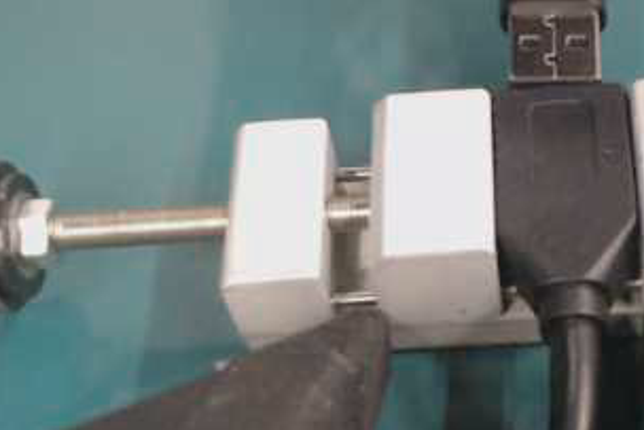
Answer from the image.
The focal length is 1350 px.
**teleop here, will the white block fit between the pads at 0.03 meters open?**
Yep.

